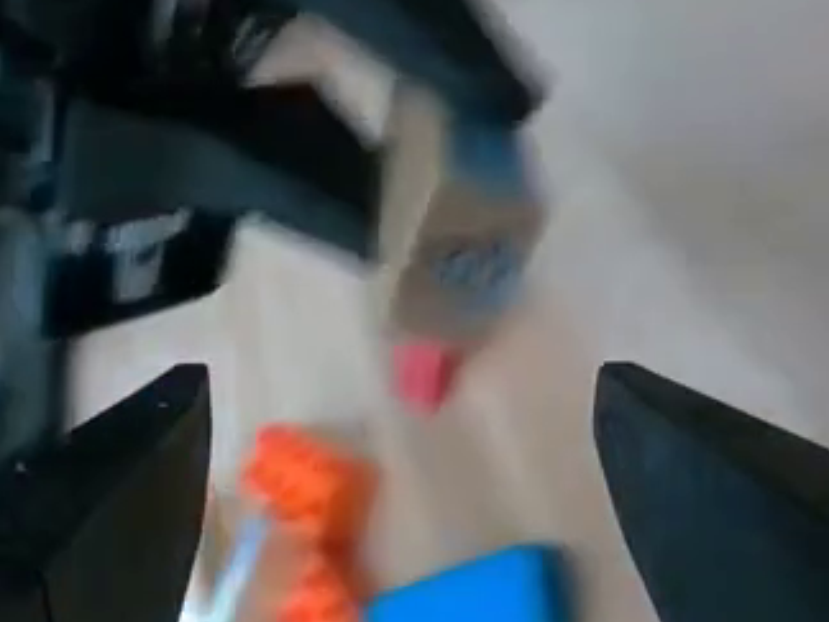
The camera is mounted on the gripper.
> Once the picture is given a quarter turn to the right, is the blue block located at (489, 610) positioned higher or lower than the orange block located at (308, 479)?
Lower.
> Ranking the objects by how close they appear to the image's bottom edge, closest first, does the orange block located at (308, 479) rank above the blue block located at (489, 610)?
No.
> Of the two ends of the x-interval covering the orange block located at (308, 479) and the blue block located at (489, 610), which, right or left, is set by the blue block located at (489, 610)?
Right.
